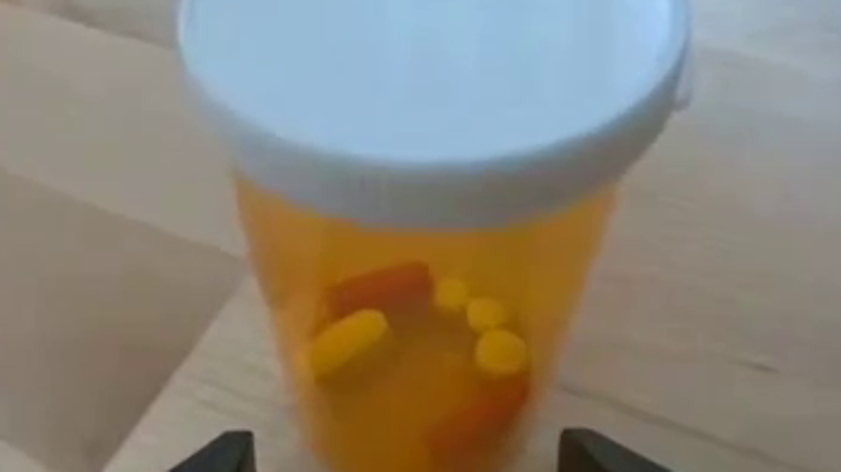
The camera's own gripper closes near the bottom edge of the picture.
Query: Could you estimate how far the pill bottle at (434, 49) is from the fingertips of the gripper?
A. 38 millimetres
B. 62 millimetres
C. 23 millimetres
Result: B. 62 millimetres
